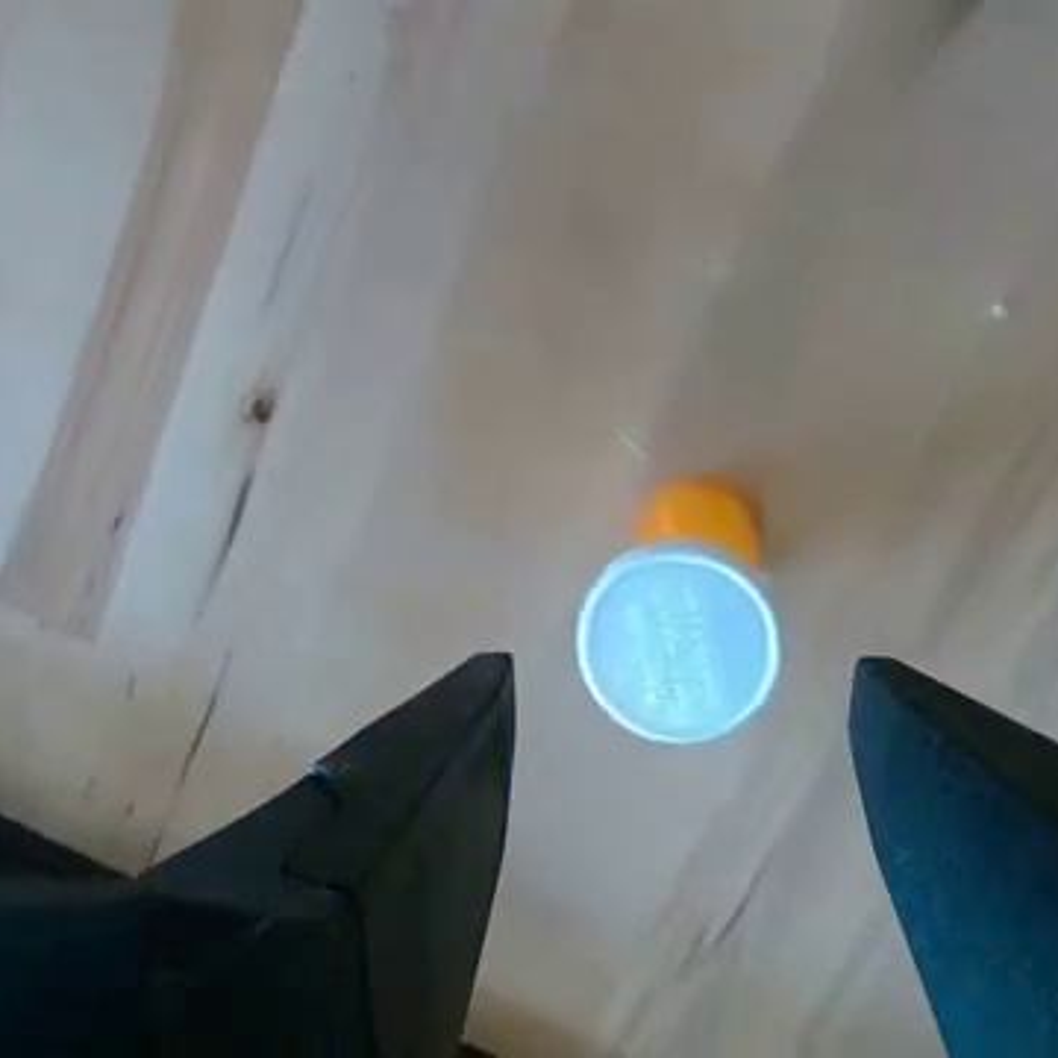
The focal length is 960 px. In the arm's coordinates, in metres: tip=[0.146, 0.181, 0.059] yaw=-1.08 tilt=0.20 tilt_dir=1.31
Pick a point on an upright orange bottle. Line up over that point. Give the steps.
Upright orange bottle: at (680, 624)
Spot straight below the gripper: (710, 658)
Error right in the image ≈ -0.003 m
Error up in the image ≈ 0.004 m
Image right, in the arm's axes = (cos(yaw), sin(yaw)) = (cos(-1.08), sin(-1.08)) = (0.471, -0.882)
Image up, in the arm's axes = (-sin(yaw), cos(yaw)) = (0.882, 0.471)
Move = error right × image right + error up × image up = -0.003 × (0.471, -0.882) + 0.004 × (0.882, 0.471) = (0.002, 0.005) m
Goal = tip + move = (0.146, 0.181) + (0.002, 0.005) = (0.148, 0.186) m
Length of the move = √(0.002² + 0.005²) = 0.005 m
Lined up before the move (within 0.02 m)? 0.005 < 0.02, so yes
